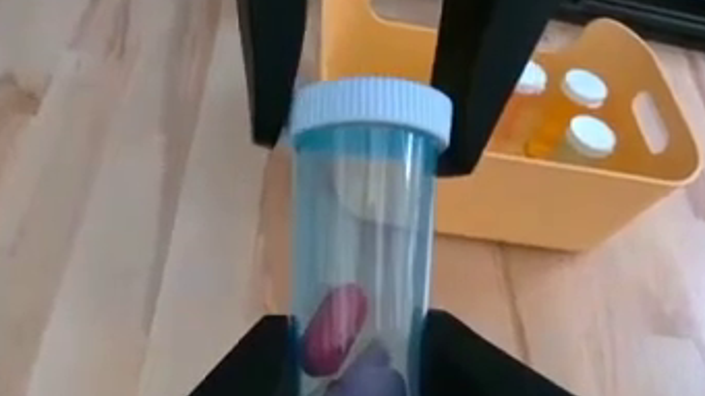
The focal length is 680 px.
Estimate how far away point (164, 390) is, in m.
0.296
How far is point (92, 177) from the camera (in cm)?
36.1
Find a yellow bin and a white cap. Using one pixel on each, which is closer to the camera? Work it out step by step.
Yellow bin: at (533, 204), depth ≈ 34.2 cm
White cap: at (395, 102), depth ≈ 9.0 cm
Compare the depths: 9.0 < 34.2
Closer to the camera: white cap
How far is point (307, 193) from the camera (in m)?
0.094
